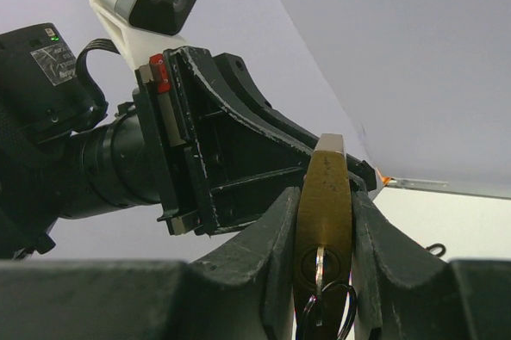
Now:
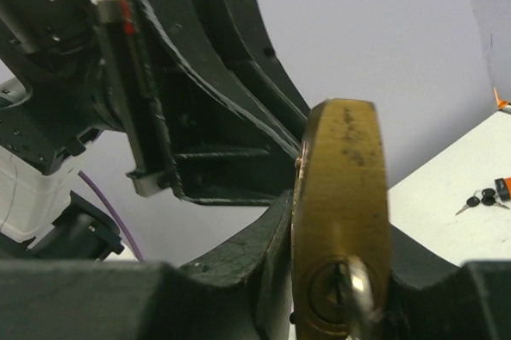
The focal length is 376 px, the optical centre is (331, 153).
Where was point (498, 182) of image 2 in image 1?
hidden
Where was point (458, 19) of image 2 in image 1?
[331, 115]
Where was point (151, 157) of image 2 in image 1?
moved
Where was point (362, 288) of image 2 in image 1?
moved
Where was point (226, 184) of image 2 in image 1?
moved
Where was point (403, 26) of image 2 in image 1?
hidden
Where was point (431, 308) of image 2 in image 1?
on the gripper
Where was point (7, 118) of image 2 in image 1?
moved
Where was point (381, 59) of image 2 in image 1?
hidden
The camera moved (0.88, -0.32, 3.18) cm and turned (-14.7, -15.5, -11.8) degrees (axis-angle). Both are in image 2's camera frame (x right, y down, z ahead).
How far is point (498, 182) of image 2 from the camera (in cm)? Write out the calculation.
In image 1: hidden, so can't triangulate
Depth ≈ 70.1 cm
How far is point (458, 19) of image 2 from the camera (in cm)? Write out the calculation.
In image 1: (331, 115)
Lens distortion: small
Without the rotation = (331, 115) rotated by (14.7, 15.5, 11.8) degrees = (458, 21)
Shift in y = 21 - 19 = 2 px, too small to triangulate
Depth ≈ 83.7 cm
